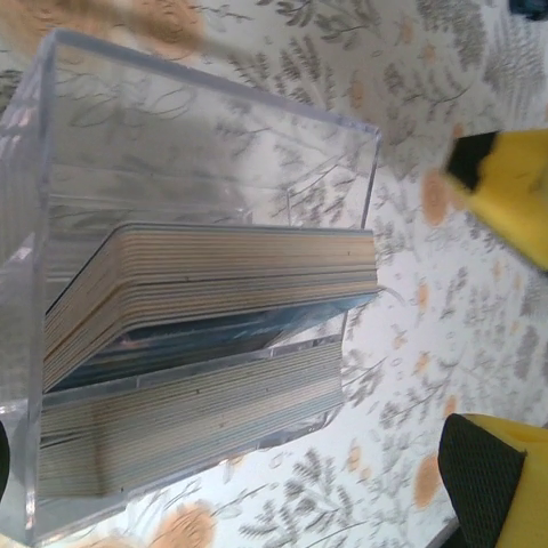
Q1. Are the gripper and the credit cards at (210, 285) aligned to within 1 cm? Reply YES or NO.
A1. NO

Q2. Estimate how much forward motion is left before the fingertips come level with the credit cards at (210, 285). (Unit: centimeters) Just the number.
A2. 1.1

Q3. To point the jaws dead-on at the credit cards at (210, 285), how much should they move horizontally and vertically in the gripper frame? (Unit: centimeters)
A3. left by 0.3, up by 3.0

